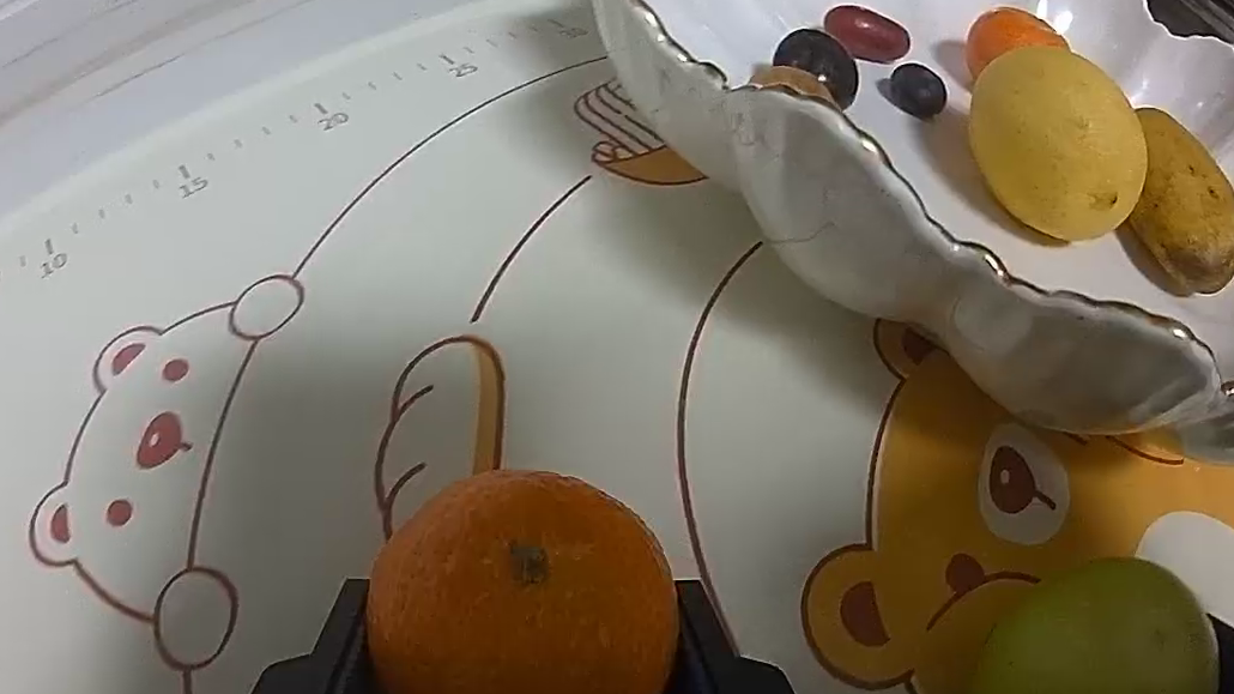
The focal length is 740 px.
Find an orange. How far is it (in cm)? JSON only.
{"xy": [526, 601], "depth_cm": 9.2}
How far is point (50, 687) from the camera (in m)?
0.117
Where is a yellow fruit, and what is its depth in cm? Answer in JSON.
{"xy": [1058, 146], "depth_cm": 14.4}
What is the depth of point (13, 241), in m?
0.191
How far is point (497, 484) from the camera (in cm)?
10.5
